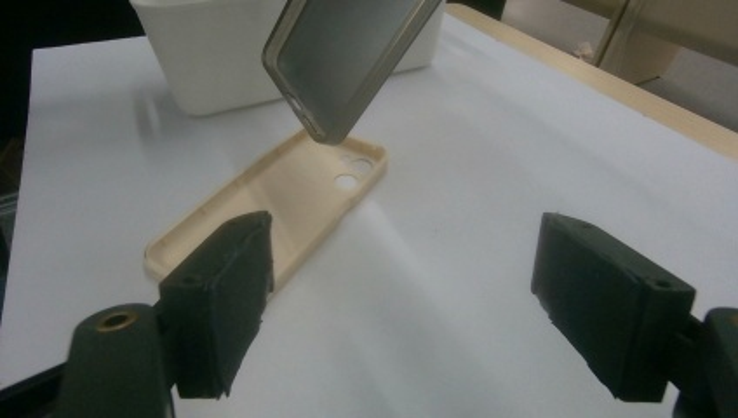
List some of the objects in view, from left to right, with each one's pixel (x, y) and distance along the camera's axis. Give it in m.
1. white plastic bin: [207, 51]; 0.295 m
2. beige phone case: [307, 185]; 0.274 m

